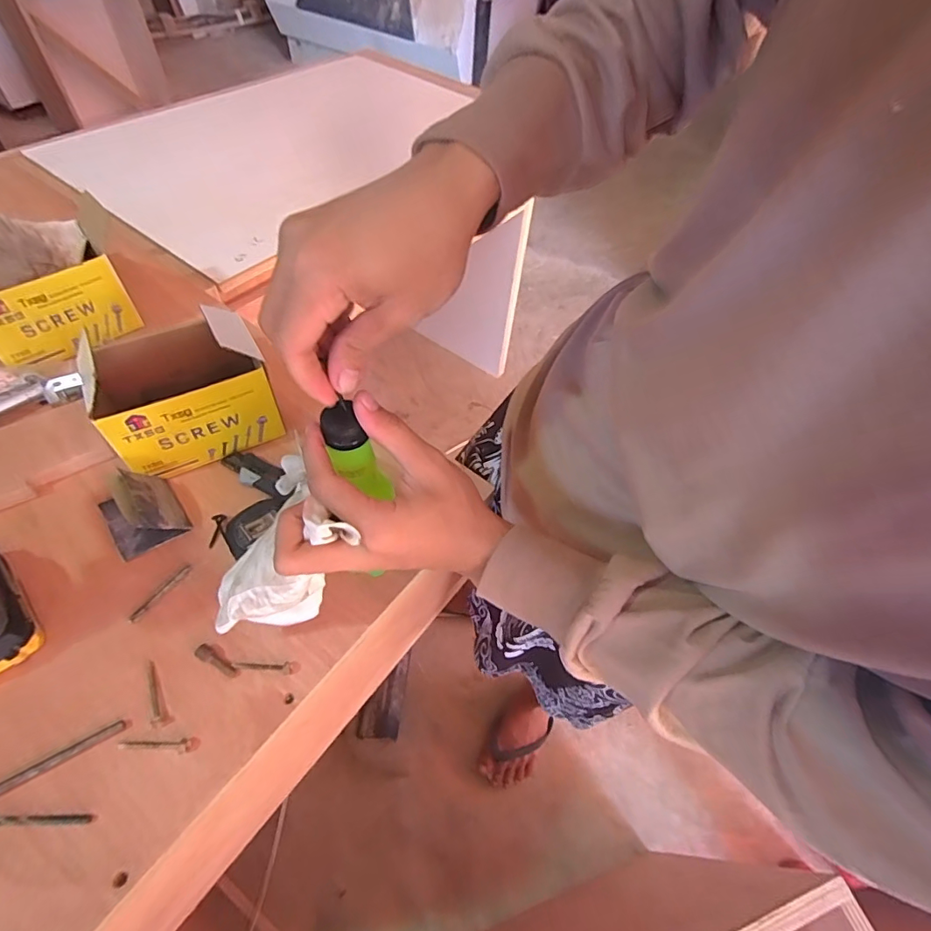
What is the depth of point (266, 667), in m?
0.402
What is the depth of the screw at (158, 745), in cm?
36.8
